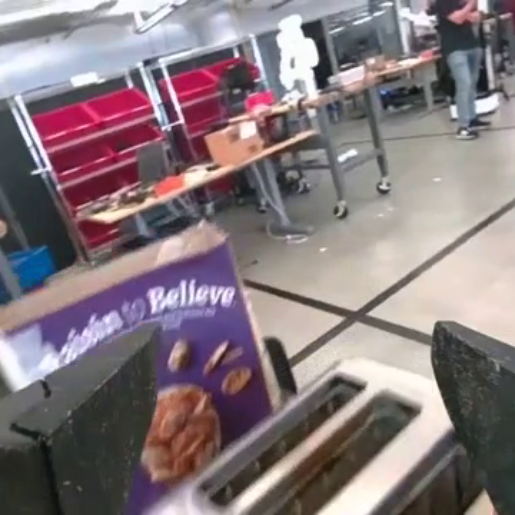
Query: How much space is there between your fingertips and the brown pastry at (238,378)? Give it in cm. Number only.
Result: 33.8
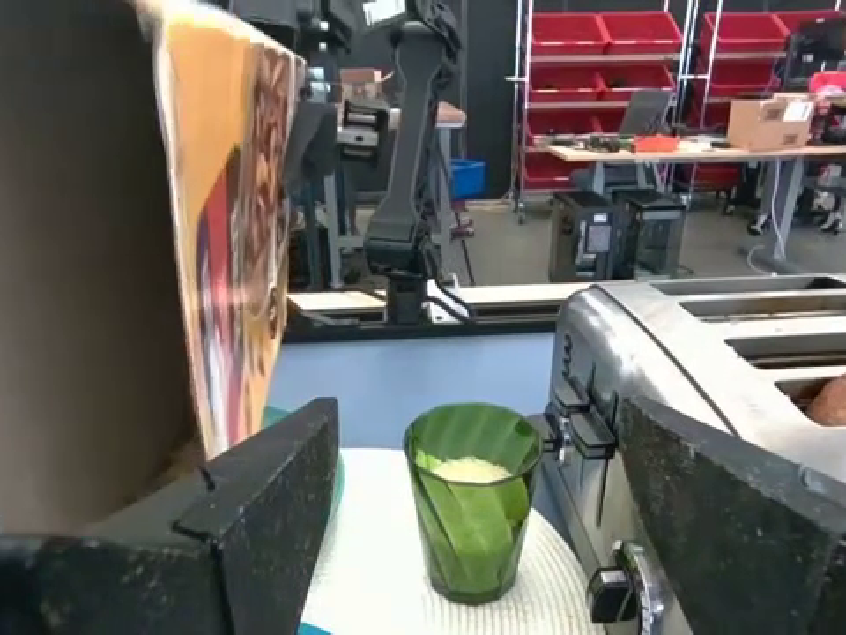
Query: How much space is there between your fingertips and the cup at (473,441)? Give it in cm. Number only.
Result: 30.4
